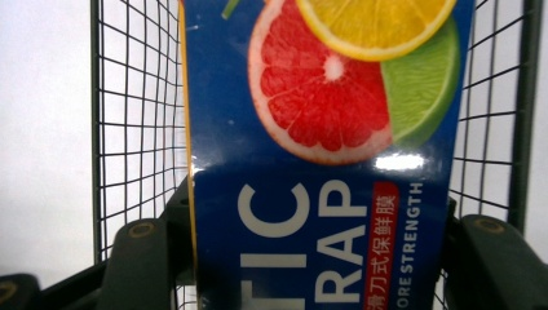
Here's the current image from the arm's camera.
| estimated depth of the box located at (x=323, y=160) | 63 millimeters |
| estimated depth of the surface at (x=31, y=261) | 214 millimeters |
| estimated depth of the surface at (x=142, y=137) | 178 millimeters |
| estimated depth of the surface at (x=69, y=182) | 204 millimeters |
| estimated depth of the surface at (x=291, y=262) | 68 millimeters |
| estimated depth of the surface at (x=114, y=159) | 196 millimeters |
